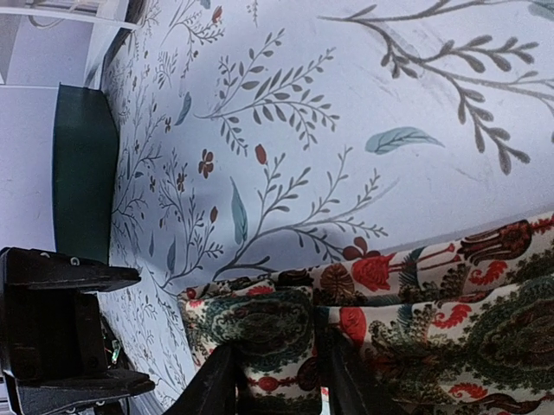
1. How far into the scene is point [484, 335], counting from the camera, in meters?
about 0.055m
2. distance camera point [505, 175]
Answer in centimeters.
about 5.9cm
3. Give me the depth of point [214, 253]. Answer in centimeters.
about 15.9cm
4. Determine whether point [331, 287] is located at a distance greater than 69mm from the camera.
yep
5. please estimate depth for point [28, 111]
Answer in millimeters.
about 488mm
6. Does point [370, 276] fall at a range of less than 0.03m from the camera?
nope
